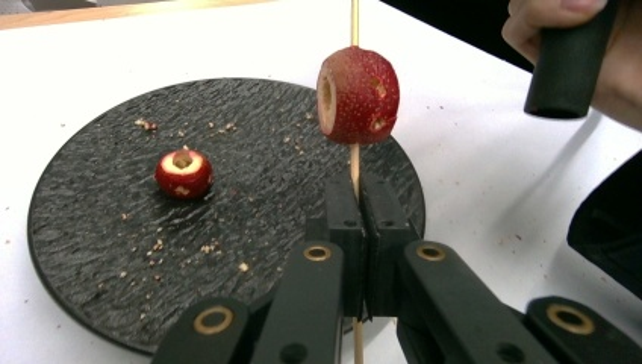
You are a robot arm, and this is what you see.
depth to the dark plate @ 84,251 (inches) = 5.8
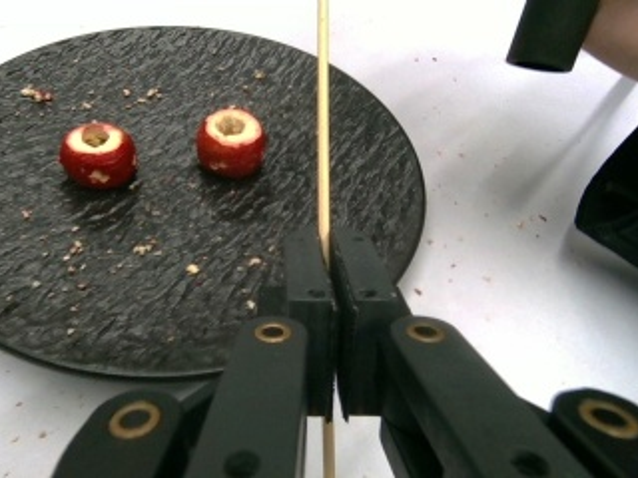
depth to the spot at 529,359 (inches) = 6.9
